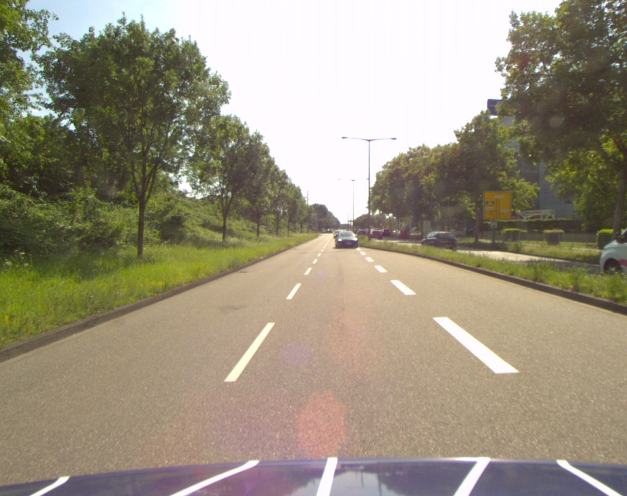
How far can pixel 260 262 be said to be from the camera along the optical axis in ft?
80.7

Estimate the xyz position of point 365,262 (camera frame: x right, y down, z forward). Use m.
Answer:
(2.72, 0.72, 22.57)

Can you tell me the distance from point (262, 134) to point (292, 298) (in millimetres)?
24463

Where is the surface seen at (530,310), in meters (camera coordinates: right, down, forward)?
(4.32, 1.22, 8.71)

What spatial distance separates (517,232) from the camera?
59726 mm

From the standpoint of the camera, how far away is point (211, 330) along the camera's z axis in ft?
26.2

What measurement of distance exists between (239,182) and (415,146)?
52.0 m

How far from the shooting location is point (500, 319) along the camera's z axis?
7.94m

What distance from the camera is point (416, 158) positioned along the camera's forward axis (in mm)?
63231

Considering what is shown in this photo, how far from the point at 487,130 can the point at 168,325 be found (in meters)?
43.0

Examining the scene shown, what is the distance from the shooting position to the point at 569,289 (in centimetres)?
947

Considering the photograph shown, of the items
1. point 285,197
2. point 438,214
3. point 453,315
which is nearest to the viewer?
point 453,315

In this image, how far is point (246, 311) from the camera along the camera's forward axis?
9.89m

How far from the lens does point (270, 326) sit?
8.21 m

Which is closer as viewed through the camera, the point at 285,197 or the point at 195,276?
the point at 195,276

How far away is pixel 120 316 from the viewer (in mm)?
9078

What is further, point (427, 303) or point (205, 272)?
point (205, 272)

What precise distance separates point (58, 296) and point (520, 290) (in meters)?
11.0

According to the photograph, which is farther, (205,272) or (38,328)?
(205,272)

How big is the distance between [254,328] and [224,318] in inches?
54.3

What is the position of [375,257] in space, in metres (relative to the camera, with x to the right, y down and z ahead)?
(3.73, 0.52, 26.28)

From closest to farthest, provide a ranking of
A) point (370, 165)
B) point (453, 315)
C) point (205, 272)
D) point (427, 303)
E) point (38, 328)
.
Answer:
point (38, 328) → point (453, 315) → point (427, 303) → point (205, 272) → point (370, 165)

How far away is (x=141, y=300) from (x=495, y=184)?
129 ft
